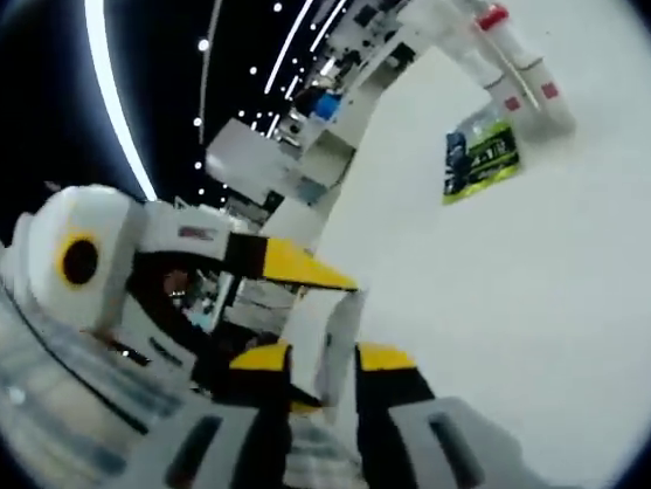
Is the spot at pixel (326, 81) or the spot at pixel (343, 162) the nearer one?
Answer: the spot at pixel (343, 162)
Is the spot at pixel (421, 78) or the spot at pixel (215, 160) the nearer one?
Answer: the spot at pixel (421, 78)
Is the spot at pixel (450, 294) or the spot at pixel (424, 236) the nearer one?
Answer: the spot at pixel (450, 294)
